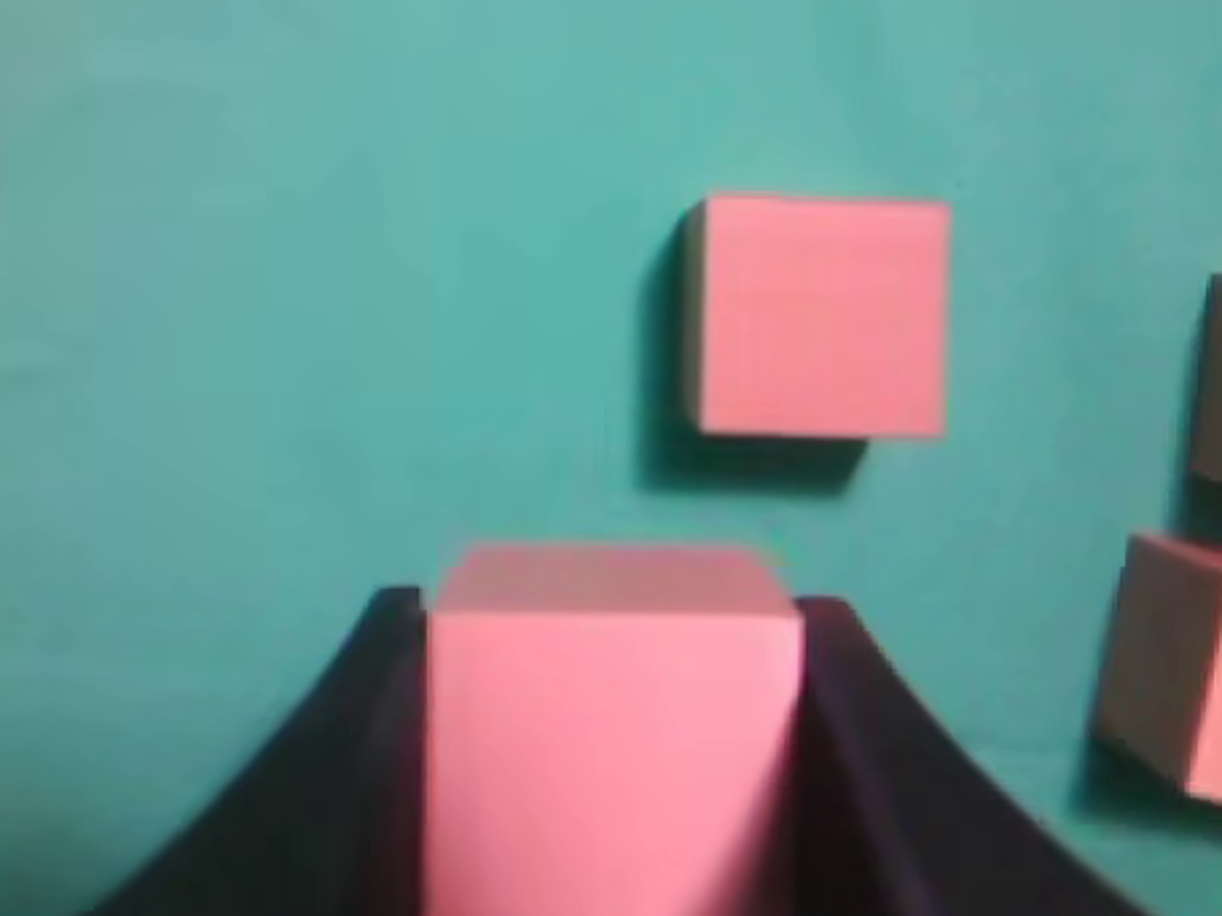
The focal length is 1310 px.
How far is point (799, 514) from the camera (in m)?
0.198
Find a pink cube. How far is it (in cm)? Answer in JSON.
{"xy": [613, 686], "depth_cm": 10.4}
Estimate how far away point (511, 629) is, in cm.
10.4
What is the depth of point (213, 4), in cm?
19.0
